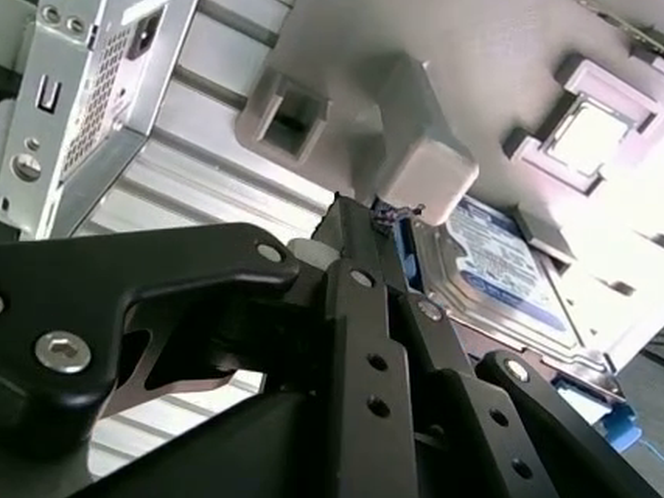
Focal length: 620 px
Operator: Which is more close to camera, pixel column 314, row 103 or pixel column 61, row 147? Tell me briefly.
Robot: The nearer one is pixel column 61, row 147.
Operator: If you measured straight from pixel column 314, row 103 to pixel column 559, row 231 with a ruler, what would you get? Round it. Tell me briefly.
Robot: I get 17 cm.
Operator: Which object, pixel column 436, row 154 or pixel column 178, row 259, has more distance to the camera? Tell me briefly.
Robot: Pixel column 436, row 154, it's more distant.
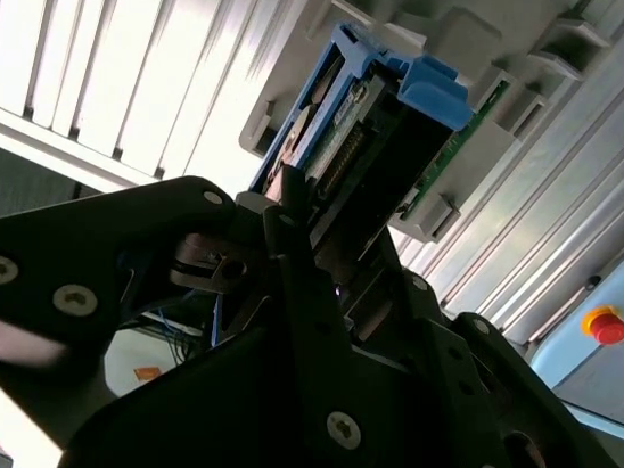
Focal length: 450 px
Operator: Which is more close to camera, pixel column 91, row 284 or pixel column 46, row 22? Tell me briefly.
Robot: The nearer one is pixel column 91, row 284.
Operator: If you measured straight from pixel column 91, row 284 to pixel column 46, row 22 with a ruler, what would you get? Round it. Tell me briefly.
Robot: I get 37 cm.
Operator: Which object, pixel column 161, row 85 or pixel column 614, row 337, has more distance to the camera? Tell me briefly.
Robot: Pixel column 614, row 337, it's more distant.
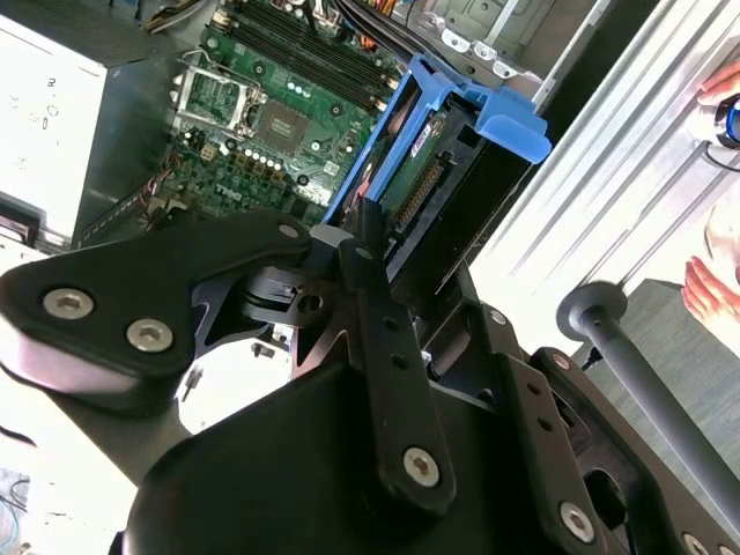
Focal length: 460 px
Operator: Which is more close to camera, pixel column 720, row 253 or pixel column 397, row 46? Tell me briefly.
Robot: The nearer one is pixel column 397, row 46.
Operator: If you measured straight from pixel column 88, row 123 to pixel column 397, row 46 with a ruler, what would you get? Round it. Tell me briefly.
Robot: I get 21 cm.
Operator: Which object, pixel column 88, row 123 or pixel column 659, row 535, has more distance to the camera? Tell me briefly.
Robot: Pixel column 88, row 123, it's more distant.
